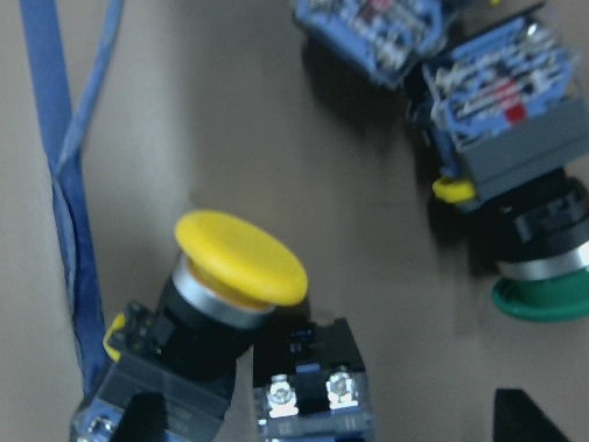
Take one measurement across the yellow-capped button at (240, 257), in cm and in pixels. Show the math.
Actual size ≈ 3.8 cm
Edge pixels: (175, 235), (307, 280)
Size in the image = √((307 - 175)² + (280 - 235)²) = 139 px
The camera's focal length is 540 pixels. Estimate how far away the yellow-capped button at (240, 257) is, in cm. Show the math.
Depth = focal length · actual size / size in the image = 540 · 3.8 / 139 = 14.8 cm
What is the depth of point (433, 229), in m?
0.17
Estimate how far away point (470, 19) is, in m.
0.16
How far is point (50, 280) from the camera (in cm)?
16.6
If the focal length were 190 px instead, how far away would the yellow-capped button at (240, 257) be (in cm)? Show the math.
Depth = focal length · actual size / size in the image = 190 · 3.8 / 139 = 5.2 cm
